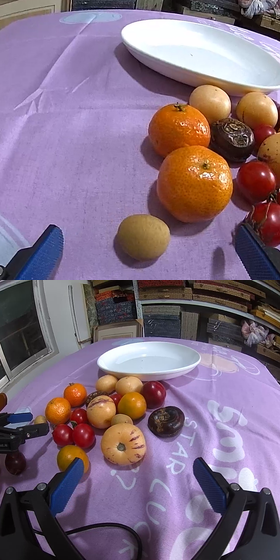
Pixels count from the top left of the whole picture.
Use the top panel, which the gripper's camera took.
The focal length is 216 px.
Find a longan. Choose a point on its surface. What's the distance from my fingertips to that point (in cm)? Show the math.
Where the fingertips would meet: at (149, 221), depth ≈ 13.1 cm
Longan: at (143, 237), depth ≈ 11.1 cm
Forward = object depth - fingertip depth = 11.1 - 13.1 = -2.0 cm
Right of the fingertips ≈ -0.3 cm
Down from the fingertips ≈ 0.3 cm
Straight-line distance = √(forward² + right² + down²) = √((-2.0)² + (-0.3)² + 0.3²) = 2.0 cm
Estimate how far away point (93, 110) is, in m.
0.200
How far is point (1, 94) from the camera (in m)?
0.209
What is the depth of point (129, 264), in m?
0.118
